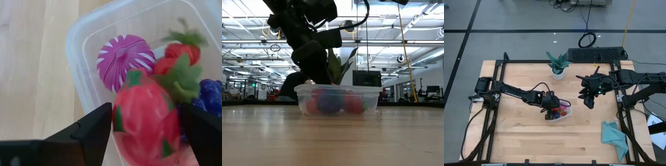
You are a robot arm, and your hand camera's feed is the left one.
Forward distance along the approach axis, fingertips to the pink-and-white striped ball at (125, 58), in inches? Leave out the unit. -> 1.0
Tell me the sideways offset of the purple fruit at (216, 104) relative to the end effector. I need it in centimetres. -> right: 4.9
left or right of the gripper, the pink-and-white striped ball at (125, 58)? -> left
